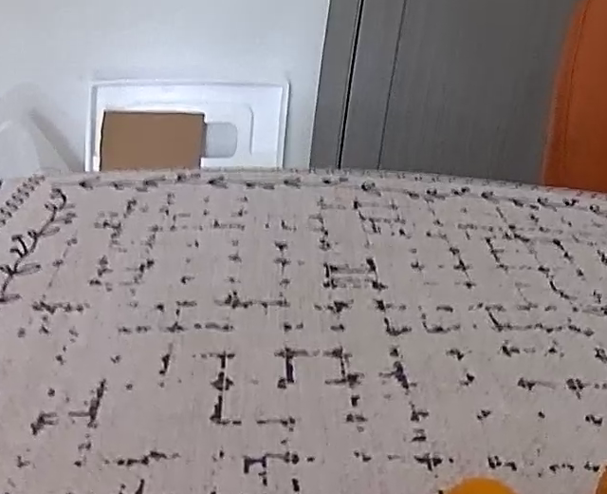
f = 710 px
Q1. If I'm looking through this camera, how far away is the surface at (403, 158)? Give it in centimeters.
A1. 171.8 centimeters

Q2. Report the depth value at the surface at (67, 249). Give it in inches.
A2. 13.7 inches

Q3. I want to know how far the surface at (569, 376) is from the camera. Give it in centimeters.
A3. 26.1 centimeters

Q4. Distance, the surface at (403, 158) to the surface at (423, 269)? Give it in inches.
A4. 55.4 inches

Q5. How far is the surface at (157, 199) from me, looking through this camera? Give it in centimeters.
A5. 41.1 centimeters

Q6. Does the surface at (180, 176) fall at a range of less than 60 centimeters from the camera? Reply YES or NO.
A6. YES

